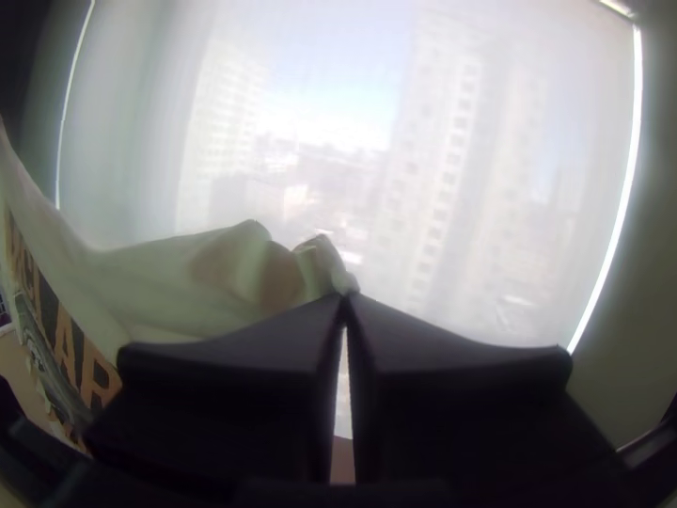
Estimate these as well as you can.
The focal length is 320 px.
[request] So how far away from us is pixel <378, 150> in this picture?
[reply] 68.0 cm
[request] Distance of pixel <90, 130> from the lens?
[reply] 84.4 cm
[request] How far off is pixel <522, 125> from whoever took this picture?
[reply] 59.6 cm
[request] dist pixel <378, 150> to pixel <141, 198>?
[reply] 72.0 cm
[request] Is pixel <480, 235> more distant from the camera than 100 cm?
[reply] No
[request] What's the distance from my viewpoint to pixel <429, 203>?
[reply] 68.9 cm
